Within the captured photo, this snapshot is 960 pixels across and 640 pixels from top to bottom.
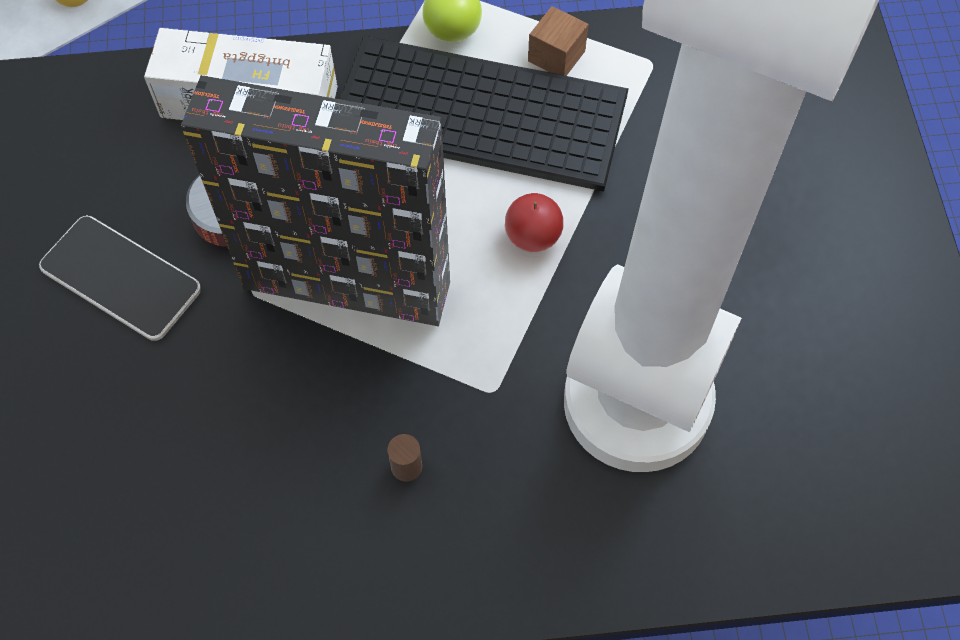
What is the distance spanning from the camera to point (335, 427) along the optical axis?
3.753 ft

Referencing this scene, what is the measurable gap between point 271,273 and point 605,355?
0.35 metres

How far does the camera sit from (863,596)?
1.07 m

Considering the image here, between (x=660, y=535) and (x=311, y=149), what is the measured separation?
18.46 inches

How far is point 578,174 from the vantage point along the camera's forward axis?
1.25 m

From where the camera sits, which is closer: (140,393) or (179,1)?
(140,393)

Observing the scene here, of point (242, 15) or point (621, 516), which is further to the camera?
point (242, 15)

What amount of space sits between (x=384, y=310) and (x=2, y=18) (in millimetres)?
1378

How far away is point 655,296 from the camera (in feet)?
2.98

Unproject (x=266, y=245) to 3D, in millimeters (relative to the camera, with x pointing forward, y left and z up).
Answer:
(1113, 198, 69)

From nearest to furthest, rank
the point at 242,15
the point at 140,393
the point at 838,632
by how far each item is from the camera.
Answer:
1. the point at 140,393
2. the point at 838,632
3. the point at 242,15

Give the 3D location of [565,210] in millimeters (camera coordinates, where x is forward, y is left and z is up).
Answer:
(1249, -89, 114)

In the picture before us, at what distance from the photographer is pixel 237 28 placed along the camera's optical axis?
2.18 meters

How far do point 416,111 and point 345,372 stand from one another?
304 millimetres

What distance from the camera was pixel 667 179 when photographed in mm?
807

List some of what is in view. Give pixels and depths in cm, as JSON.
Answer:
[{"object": "cylinder", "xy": [405, 457], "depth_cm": 108.1}, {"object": "keyboard", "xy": [497, 110], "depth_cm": 128.6}]

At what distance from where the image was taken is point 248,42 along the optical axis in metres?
1.26

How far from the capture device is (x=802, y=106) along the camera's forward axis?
130.9cm
